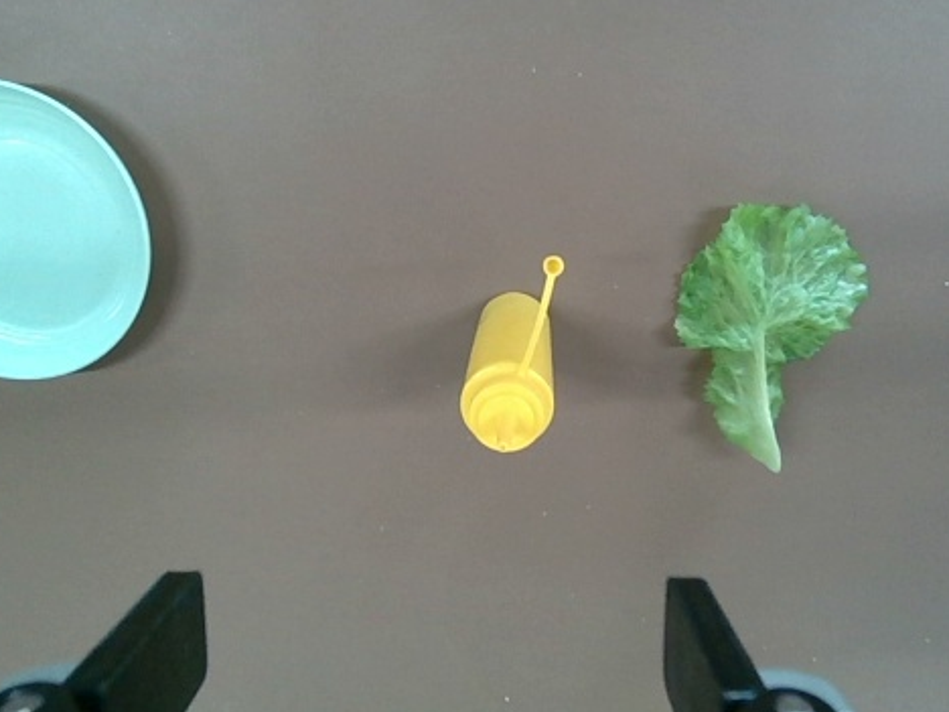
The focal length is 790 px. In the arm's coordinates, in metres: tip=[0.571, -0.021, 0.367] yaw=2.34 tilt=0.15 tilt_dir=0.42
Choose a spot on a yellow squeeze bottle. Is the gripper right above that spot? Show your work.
Yellow squeeze bottle: at (507, 374)
Where the gripper would land: (499, 256)
Gap right in the picture ≈ 0.008 m
Gap up in the picture ≈ -0.031 m
Picture right, in the arm's axes = (cos(yaw), sin(yaw)) = (cos(2.34), sin(2.34)) = (-0.696, 0.718)
Picture up, in the arm's axes = (-sin(yaw), cos(yaw)) = (-0.718, -0.696)
Move = gap right · picture right + gap up · picture up = 0.008 · (-0.696, 0.718) + (-0.031) · (-0.718, -0.696) = (0.017, 0.027) m
Target = tip + move = (0.571, -0.021) + (0.017, 0.027) = (0.588, 0.006) m
Length of the move = √(0.017² + 0.027²) = 0.032 m
Lined up (within 0.02 m)? 0.032 ≥ 0.02, so no
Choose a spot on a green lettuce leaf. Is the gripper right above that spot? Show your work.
Green lettuce leaf: at (763, 309)
Where the gripper would land: (499, 256)
Gap right in the picture ≈ 0.168 m
Gap up in the picture ≈ -0.031 m
Picture right, in the arm's axes = (cos(yaw), sin(yaw)) = (cos(2.34), sin(2.34)) = (-0.696, 0.718)
Picture up, in the arm's axes = (-sin(yaw), cos(yaw)) = (-0.718, -0.696)
Move = gap right · picture right + gap up · picture up = 0.168 · (-0.696, 0.718) + (-0.031) · (-0.718, -0.696) = (-0.095, 0.142) m
Target = tip + move = (0.571, -0.021) + (-0.095, 0.142) = (0.476, 0.121) m
Length of the move = √((-0.095)² + 0.142²) = 0.171 m
Lined up (within 0.02 m)? 0.171 ≥ 0.02, so no
